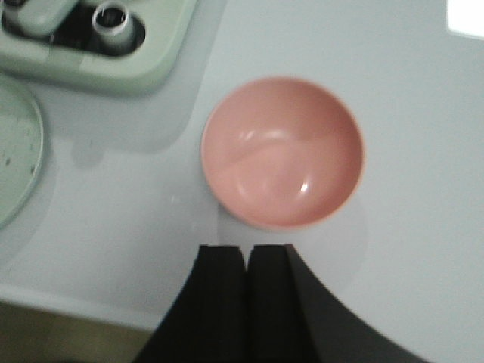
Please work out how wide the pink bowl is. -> 13.7 centimetres
